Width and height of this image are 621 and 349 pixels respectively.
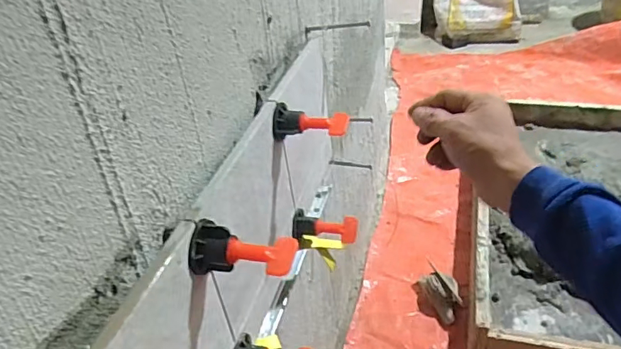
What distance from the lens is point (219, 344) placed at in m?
0.32

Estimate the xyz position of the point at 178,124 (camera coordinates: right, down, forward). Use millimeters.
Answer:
(-81, -31, 299)

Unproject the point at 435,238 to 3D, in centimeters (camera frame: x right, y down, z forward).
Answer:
(25.8, 13.3, 100.3)

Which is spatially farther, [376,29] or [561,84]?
[561,84]

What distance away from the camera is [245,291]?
1.166ft

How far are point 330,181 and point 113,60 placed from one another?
0.47 meters

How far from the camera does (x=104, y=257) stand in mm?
242

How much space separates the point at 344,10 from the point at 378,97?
0.36 m

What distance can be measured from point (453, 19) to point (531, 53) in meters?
0.30

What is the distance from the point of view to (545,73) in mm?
1527

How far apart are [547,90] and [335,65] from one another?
1.02 metres

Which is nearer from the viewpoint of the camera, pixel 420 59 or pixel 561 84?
pixel 561 84

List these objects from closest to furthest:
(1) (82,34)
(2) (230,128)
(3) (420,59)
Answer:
(1) (82,34) → (2) (230,128) → (3) (420,59)

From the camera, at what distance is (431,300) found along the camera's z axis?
2.868 feet

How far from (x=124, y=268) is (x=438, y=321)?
0.70 m

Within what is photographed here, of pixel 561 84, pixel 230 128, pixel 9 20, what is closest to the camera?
pixel 9 20

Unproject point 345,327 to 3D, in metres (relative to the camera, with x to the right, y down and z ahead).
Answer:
(0.059, 0.260, 0.826)

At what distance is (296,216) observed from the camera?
460 mm

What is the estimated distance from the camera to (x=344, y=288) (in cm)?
83.3

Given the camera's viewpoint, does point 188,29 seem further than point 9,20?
Yes

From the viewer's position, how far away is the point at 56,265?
0.698 feet

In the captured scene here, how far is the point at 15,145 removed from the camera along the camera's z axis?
18.9 centimetres

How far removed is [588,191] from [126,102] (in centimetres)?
31.0
